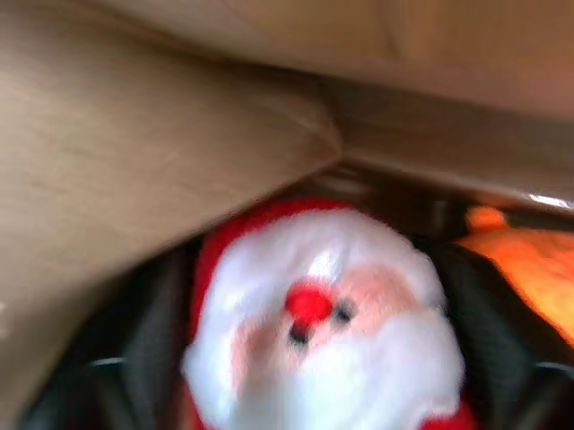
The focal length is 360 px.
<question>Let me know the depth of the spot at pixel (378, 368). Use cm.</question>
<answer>I'd say 6.4 centimeters.</answer>
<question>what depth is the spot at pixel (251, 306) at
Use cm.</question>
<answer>Roughly 6.9 centimeters from the viewpoint.</answer>
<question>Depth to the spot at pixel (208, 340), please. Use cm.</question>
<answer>Roughly 6.8 centimeters.</answer>
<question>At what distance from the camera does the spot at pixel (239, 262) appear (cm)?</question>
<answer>7.2 centimeters.</answer>
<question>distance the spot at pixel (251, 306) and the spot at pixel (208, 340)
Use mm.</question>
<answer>Roughly 10 millimeters.</answer>
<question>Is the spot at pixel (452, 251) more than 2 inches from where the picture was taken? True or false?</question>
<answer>true</answer>
